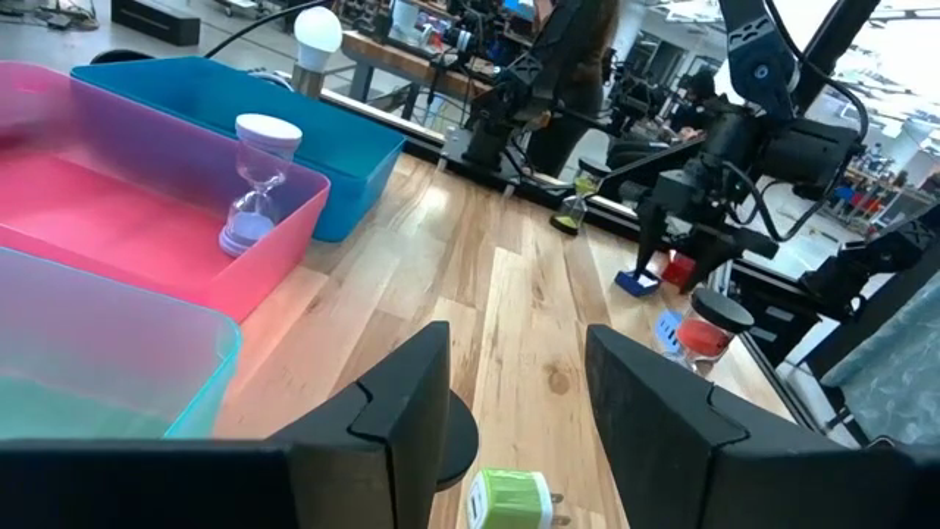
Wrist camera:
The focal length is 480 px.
Measure the gap from the fingertips to the green charger at 505,498.
Approximately 6.3 inches
Side offset from my fingertips to the purple hourglass at 259,175?
Left: 6.6 inches
how far away is the purple hourglass at 259,175 from the camera in this shot
Approximately 13.7 inches
